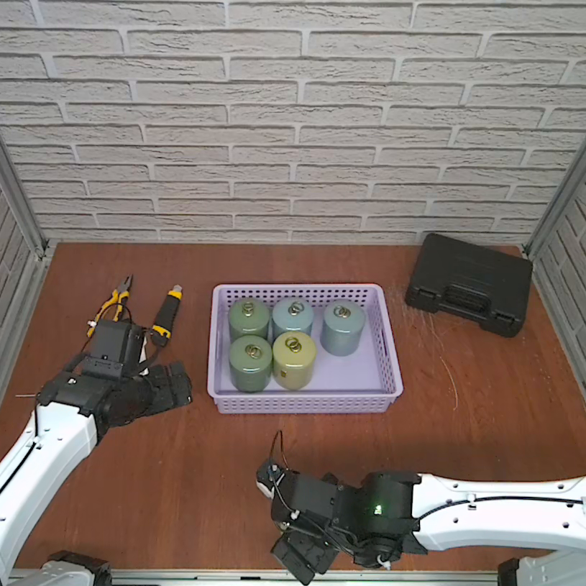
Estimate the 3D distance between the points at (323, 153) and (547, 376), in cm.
62.7
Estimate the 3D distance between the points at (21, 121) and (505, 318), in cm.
103.0
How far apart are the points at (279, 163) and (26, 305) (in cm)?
63.4
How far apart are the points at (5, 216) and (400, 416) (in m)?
0.91
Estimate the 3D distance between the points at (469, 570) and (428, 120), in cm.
80.1
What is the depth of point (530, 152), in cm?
107.7
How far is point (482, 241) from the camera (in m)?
1.25
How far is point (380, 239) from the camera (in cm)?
126.3
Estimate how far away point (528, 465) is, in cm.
90.0
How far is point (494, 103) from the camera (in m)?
0.99
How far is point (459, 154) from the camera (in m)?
1.08
